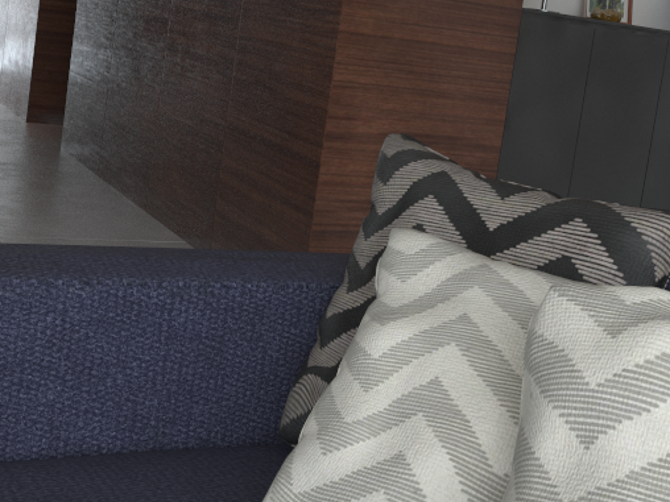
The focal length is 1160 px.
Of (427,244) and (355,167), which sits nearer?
(427,244)

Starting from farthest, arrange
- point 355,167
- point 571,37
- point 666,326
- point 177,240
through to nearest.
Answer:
point 177,240 → point 571,37 → point 355,167 → point 666,326

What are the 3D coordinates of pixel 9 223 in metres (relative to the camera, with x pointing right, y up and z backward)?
(-1.05, 0.09, -3.85)

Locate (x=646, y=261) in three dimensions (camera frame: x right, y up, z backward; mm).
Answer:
(341, -12, -1266)

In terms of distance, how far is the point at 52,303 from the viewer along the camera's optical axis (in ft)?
4.34

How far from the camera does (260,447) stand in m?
1.46

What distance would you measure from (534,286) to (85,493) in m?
0.50

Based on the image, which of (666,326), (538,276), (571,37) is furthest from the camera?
(571,37)

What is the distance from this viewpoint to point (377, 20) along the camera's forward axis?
299 centimetres

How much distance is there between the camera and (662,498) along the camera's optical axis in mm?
846

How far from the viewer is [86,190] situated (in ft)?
15.1

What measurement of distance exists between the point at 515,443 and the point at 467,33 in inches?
89.8

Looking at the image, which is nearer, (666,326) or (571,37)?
(666,326)

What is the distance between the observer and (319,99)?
3038 mm

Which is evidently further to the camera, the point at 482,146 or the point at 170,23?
the point at 170,23

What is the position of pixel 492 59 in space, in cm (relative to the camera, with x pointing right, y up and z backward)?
(44, 53, -317)

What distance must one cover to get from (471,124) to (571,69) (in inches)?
15.3

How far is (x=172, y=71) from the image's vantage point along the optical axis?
4.13 m

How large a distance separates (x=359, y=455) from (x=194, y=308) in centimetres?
38

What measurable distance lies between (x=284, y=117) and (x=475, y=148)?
540 mm

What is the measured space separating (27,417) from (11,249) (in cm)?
20

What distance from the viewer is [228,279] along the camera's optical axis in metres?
1.42

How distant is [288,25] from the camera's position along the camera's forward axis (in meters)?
3.24
